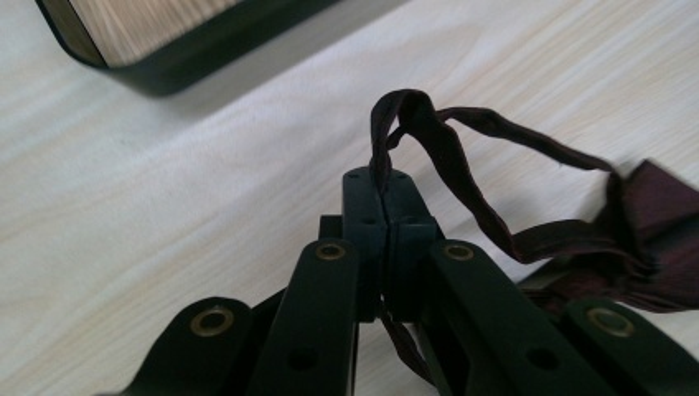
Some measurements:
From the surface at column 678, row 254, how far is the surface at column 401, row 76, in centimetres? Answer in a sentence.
My estimate is 12.2cm.

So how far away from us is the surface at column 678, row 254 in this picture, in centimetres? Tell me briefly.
Close to 13.0cm.

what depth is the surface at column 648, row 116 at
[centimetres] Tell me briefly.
Looks like 14.6cm.

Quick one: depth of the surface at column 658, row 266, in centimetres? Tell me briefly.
12.9cm, roughly.

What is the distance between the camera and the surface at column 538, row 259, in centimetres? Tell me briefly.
Roughly 12.9cm from the viewpoint.

